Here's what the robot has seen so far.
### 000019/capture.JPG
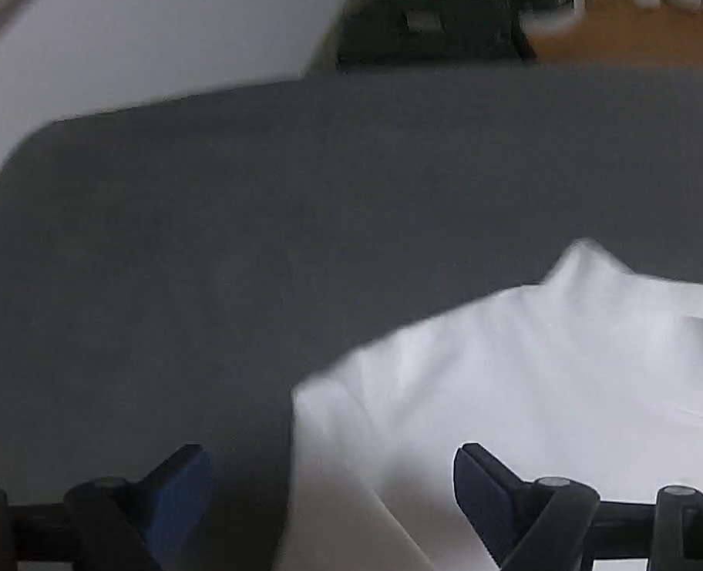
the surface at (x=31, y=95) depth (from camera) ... 63.5 cm
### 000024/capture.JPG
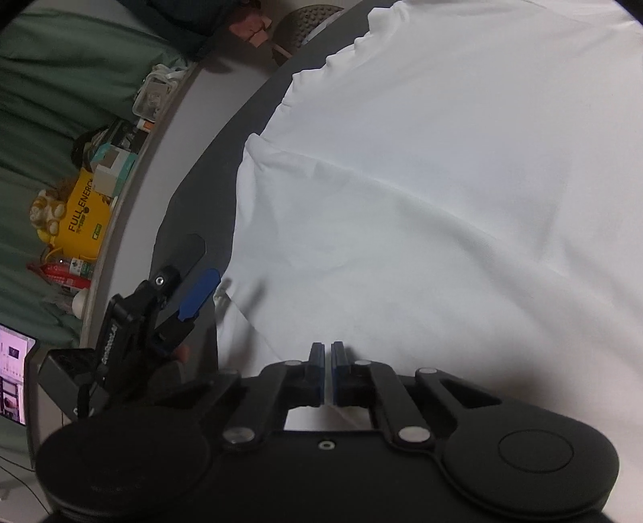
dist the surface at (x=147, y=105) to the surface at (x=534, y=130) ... 134.1 cm
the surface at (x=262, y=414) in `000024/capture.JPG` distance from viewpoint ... 6.5 cm
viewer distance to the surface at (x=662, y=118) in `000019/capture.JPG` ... 31.8 cm
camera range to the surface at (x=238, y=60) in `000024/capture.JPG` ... 117.7 cm
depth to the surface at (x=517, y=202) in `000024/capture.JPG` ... 13.4 cm
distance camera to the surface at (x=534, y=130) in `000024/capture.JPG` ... 13.2 cm
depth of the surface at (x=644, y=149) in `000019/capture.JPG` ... 31.1 cm
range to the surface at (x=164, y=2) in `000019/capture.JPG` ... 87.0 cm
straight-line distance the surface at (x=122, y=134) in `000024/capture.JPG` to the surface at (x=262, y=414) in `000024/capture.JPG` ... 144.2 cm
